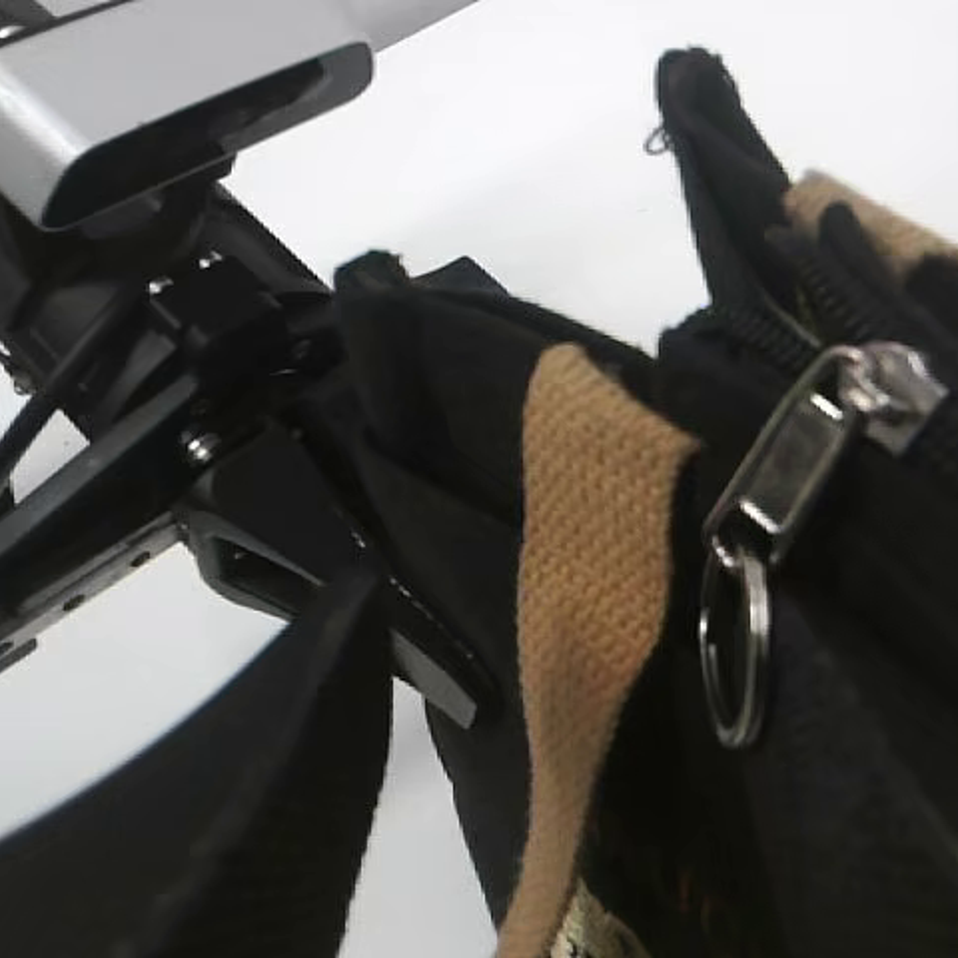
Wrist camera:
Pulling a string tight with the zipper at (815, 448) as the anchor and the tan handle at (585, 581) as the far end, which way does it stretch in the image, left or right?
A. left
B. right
A. left

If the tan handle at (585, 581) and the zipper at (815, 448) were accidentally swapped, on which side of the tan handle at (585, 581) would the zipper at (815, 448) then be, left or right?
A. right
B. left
B. left

